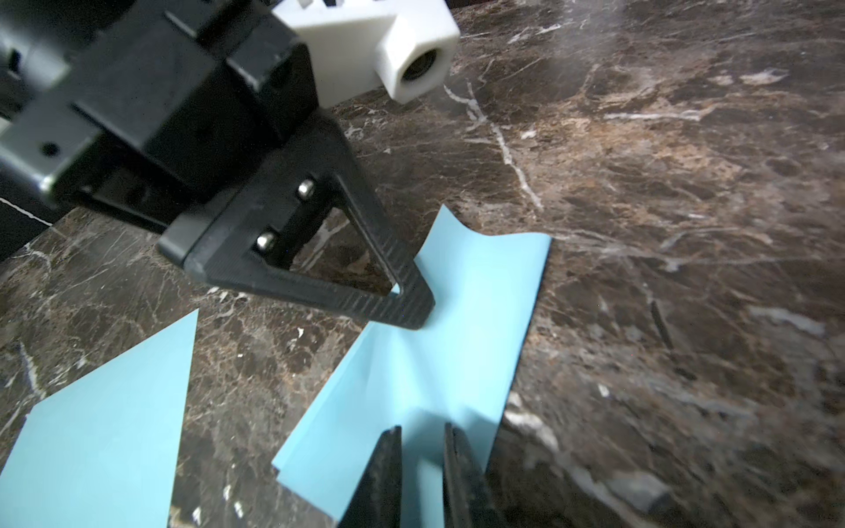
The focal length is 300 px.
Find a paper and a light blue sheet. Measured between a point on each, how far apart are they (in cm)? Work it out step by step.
Paper: pixel (89, 470), depth ≈ 14.5 cm
Light blue sheet: pixel (424, 378), depth ≈ 11.5 cm
Difference in the image plane ≈ 17.2 cm
Depth difference = 14.5 - 11.5 = 3.0 cm
Total distance = √(difference in the image plane² + depth difference²) = √(17.2² + 3.0²) = 17.5 cm
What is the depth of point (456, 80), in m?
0.255
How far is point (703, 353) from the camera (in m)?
0.093
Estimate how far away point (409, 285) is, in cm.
11.2
